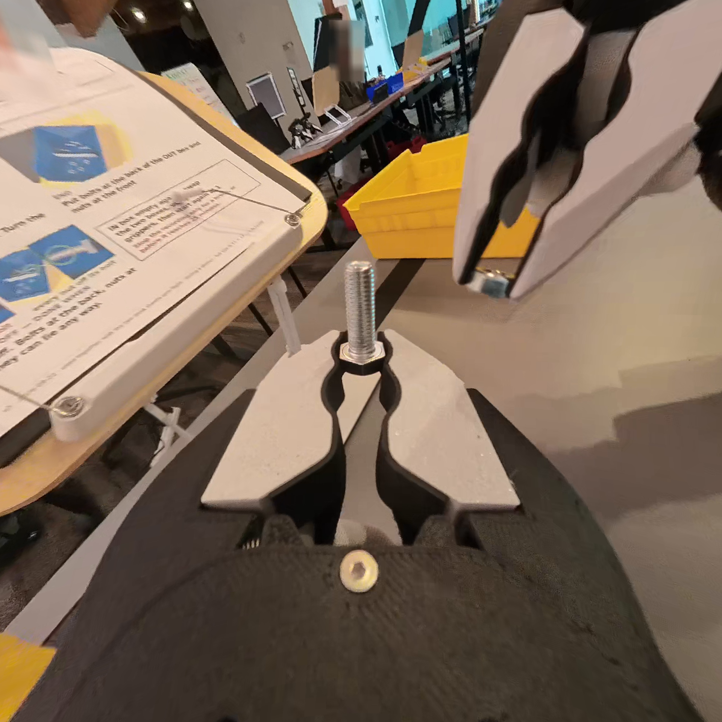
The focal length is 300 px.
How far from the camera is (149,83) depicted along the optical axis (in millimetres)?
276

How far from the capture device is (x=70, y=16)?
4692 millimetres

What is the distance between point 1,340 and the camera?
0.556 ft

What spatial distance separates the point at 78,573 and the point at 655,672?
0.454m

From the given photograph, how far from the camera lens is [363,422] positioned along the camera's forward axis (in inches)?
12.07

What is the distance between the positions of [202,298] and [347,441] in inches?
7.08

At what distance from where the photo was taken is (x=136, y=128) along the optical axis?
0.829 feet

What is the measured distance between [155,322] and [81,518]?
1883 mm

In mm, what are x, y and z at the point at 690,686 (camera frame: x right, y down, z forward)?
(150, 148, 138)

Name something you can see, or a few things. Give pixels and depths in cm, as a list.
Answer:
- grey table (547, 371): 27.1 cm
- silver bolt (359, 308): 9.9 cm
- tan board (317, 208): 29.0 cm
- nut (488, 285): 11.1 cm
- yellow bin (414, 207): 40.8 cm

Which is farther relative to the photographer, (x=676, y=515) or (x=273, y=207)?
(x=273, y=207)

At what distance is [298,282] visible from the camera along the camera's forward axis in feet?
5.995

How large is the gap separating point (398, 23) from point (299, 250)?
7195 millimetres

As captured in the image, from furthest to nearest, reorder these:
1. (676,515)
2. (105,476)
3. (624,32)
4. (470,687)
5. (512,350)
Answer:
(105,476), (512,350), (676,515), (624,32), (470,687)

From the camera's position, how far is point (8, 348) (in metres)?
0.169

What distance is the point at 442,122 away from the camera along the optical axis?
4.000m

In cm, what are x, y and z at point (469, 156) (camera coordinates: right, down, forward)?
(4.2, -7.8, 11.6)

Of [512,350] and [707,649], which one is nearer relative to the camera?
[707,649]
